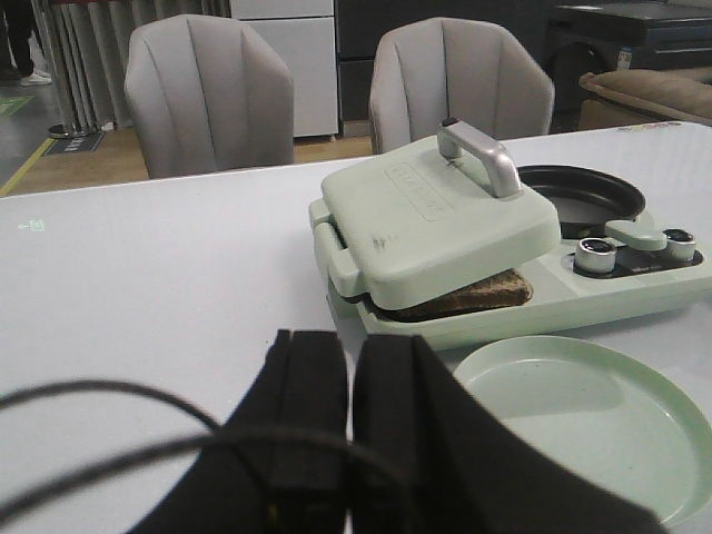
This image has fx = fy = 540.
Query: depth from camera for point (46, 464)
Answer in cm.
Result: 40.0 centimetres
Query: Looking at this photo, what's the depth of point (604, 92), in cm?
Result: 183.2 centimetres
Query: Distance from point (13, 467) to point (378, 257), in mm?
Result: 310 millimetres
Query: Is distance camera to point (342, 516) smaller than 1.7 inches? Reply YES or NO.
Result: NO
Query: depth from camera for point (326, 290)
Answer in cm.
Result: 59.3 centimetres
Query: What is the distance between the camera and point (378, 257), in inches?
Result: 17.5 inches
